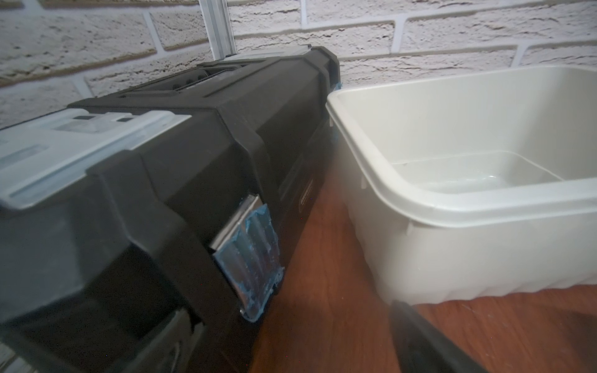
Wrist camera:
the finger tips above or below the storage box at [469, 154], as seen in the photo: below
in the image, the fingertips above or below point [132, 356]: above
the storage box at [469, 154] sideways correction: 0.270 m right
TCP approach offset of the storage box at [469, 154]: 0.248 m
